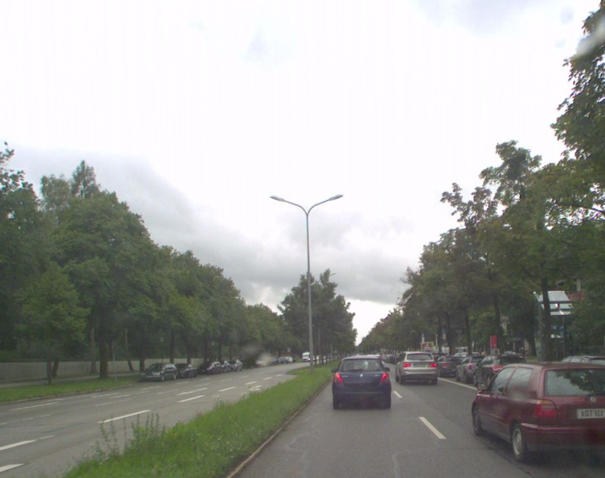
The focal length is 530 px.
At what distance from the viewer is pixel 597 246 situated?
52.0 feet

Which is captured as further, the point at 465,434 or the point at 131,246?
the point at 131,246

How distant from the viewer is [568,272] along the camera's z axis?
917 inches

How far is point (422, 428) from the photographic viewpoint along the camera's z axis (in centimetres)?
1000

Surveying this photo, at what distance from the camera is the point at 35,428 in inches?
494

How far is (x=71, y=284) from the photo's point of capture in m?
35.3

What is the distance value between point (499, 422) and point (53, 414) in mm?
14437

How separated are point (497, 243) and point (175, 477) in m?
20.7

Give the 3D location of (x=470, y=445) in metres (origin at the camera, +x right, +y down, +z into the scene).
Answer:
(2.74, 3.27, 7.95)

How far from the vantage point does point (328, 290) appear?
52759 mm

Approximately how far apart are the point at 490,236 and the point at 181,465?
746 inches

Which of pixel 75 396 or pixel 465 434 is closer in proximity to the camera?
pixel 465 434

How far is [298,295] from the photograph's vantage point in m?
53.5

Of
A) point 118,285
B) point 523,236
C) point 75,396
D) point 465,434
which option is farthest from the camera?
point 118,285

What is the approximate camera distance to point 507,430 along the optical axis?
728cm

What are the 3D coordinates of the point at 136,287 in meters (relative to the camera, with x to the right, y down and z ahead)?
(-13.54, 4.12, 45.43)

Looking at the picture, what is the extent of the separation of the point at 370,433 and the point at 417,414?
2.99 m

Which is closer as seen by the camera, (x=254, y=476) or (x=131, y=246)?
(x=254, y=476)

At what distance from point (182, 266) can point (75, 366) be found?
16.4m

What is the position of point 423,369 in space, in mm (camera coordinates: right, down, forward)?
(5777, 5994, 24035)

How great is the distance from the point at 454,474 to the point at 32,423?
484 inches

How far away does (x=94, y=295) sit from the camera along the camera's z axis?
38433 millimetres

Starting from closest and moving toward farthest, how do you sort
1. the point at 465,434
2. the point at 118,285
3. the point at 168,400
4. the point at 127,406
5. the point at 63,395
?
the point at 465,434, the point at 127,406, the point at 168,400, the point at 63,395, the point at 118,285
